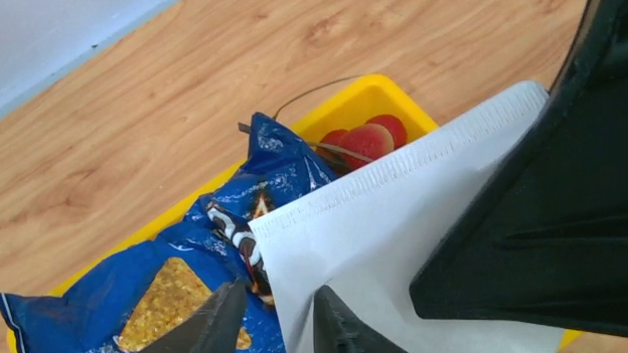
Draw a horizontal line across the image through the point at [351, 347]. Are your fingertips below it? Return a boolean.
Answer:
false
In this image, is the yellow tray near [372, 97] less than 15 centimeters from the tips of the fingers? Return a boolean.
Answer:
false
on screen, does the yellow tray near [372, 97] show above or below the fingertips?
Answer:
above
